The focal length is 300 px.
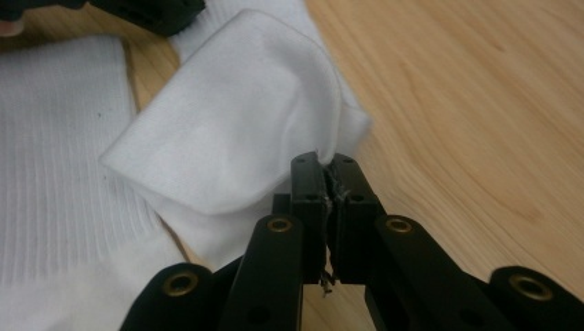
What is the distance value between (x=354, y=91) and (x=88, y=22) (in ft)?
0.447

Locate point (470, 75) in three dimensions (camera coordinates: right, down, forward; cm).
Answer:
(9.7, -4.9, 16.1)

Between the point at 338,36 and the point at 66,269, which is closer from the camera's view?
the point at 66,269

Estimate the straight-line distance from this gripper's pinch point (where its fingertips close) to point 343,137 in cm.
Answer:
2.2

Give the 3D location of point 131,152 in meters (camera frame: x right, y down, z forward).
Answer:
(-0.050, -0.004, 0.094)

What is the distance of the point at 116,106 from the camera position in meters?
0.130

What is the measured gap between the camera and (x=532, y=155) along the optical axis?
0.489ft

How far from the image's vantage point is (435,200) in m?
0.136

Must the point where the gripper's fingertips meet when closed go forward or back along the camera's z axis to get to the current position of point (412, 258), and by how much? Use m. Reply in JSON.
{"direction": "back", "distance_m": 0.053}

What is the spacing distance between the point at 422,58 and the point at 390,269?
0.136 metres

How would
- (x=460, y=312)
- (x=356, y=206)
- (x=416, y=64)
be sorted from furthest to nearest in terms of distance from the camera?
(x=416, y=64) → (x=356, y=206) → (x=460, y=312)

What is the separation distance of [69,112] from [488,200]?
0.192 m

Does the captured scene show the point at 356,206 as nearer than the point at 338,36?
Yes

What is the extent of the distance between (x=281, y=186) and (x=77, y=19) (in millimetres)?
138

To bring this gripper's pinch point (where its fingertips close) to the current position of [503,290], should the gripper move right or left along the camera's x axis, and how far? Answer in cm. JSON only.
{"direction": "right", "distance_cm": 3.0}

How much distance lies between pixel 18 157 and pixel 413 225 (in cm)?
14.9

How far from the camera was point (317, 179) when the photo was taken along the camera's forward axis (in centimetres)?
8.4

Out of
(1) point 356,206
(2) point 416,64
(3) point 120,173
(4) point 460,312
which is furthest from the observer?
(2) point 416,64

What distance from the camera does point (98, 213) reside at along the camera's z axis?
115 millimetres

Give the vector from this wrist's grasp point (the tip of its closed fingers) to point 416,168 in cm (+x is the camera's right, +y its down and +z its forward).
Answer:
(5.0, -0.5, 2.7)

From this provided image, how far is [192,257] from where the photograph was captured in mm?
98

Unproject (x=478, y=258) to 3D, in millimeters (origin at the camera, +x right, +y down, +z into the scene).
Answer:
(81, 41, 129)

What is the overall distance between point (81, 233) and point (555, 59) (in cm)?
25.3

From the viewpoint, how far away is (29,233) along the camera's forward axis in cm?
11.1

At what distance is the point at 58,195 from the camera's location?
0.117 m

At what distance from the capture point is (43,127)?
0.125 meters

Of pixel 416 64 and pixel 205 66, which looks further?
pixel 416 64
